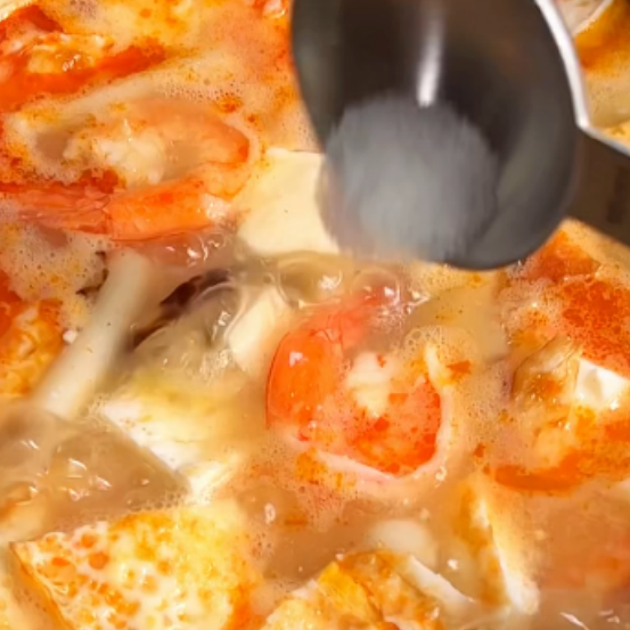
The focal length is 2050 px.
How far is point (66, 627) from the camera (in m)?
0.365
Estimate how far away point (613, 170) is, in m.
0.315
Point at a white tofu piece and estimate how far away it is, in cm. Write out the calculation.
Position in the image: (147, 577)
Opposite edges: (29, 579), (254, 577)
Apparent size = sqrt((254 - 29)**2 + (579 - 577)**2) = 225 px
Actual size ~ 4.0 cm
Depth = focal length * actual size / apparent size = 2050 * 4.0 / 225 = 36.4 cm
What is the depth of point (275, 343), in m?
0.402
